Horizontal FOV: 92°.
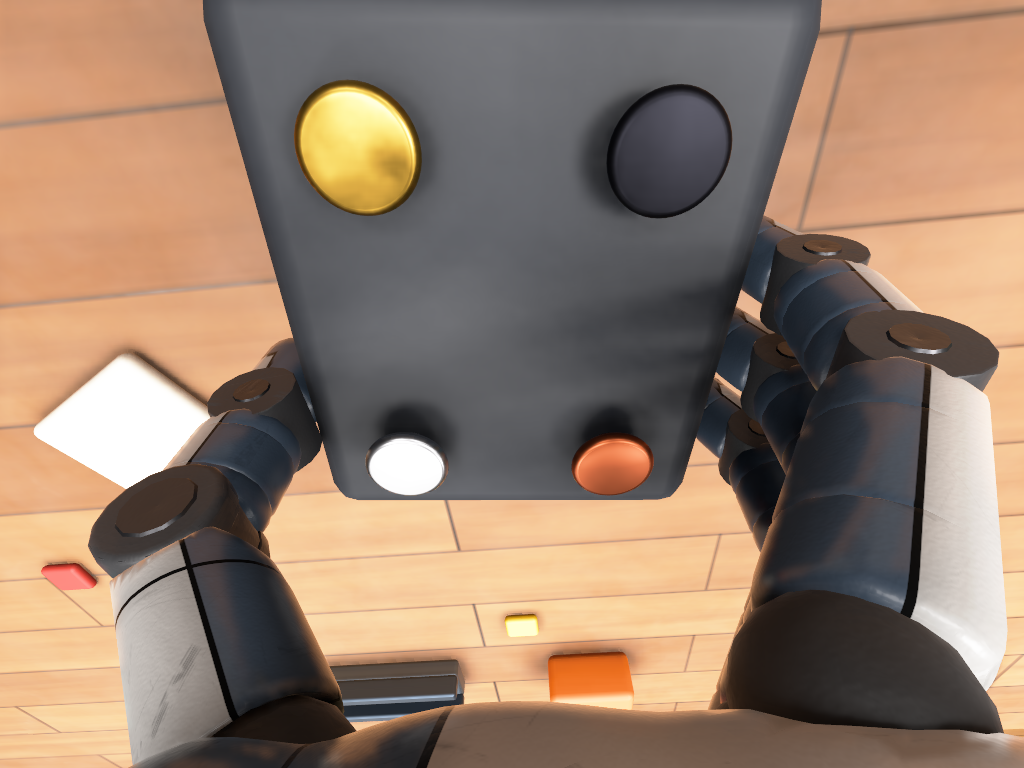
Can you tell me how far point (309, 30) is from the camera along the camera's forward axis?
75mm

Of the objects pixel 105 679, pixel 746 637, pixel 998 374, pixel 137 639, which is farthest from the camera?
pixel 105 679

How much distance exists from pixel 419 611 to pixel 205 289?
32.8 centimetres

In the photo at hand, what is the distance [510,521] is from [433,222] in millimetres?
310

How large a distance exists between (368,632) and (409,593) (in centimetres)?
8.2

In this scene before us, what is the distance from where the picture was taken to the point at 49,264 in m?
0.246

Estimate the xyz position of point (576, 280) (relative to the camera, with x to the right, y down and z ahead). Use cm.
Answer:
(1.3, -2.1, 10.0)

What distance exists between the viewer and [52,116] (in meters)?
0.207

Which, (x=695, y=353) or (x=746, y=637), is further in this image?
(x=695, y=353)

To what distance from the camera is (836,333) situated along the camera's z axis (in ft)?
0.252

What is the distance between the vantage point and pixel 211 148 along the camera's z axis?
215mm

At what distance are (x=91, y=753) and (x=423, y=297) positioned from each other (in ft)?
3.040

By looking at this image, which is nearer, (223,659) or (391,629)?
(223,659)

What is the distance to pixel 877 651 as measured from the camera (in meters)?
0.038

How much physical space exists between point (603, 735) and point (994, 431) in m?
0.420

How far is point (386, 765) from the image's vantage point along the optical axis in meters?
0.033

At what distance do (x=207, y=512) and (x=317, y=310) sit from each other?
43mm

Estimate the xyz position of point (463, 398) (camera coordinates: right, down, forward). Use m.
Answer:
(-0.011, 0.003, 0.117)

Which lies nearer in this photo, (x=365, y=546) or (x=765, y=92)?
(x=765, y=92)

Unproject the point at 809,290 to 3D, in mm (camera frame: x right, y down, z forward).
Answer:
(52, -16, 87)

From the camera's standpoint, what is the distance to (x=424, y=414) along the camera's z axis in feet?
0.391

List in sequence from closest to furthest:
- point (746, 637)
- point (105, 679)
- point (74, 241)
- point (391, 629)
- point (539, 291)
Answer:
point (746, 637), point (539, 291), point (74, 241), point (391, 629), point (105, 679)

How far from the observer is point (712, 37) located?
0.076 metres
